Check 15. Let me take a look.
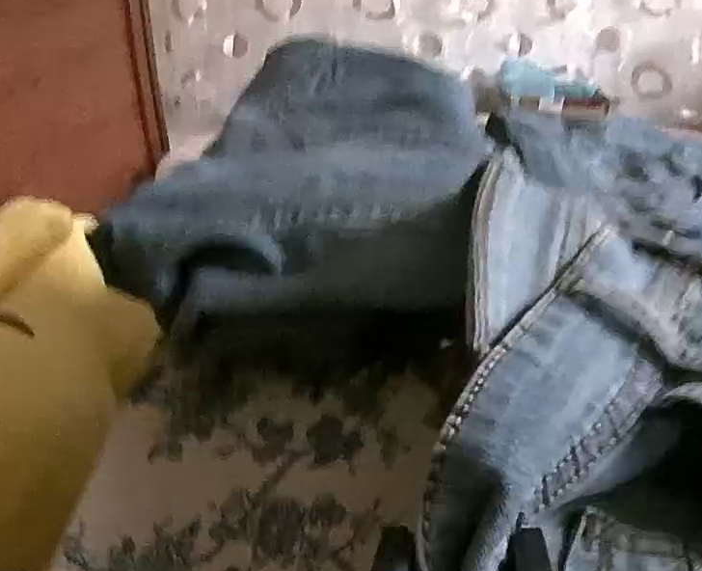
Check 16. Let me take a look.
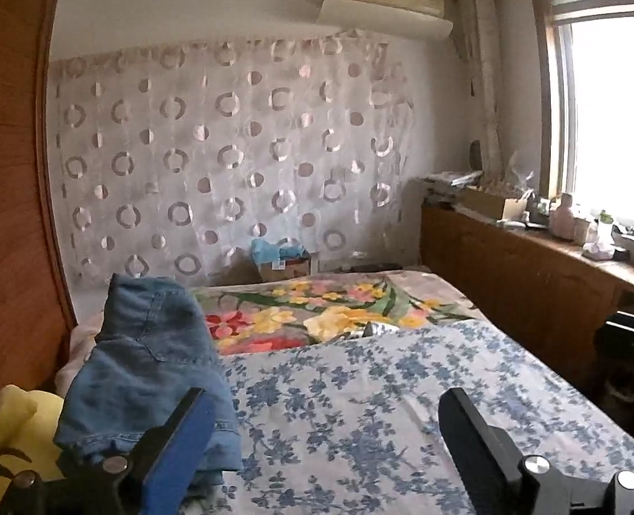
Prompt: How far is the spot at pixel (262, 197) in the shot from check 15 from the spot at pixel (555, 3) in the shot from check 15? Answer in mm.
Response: 1910

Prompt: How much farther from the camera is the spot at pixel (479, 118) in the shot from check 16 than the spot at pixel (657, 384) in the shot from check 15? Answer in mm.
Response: 2023

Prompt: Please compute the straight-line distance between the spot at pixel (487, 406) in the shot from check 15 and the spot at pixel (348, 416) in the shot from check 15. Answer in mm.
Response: 78

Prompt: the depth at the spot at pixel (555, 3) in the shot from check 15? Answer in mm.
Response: 1756

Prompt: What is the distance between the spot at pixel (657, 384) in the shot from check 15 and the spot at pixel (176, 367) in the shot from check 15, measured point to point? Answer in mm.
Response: 170

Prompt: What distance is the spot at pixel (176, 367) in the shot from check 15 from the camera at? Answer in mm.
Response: 225

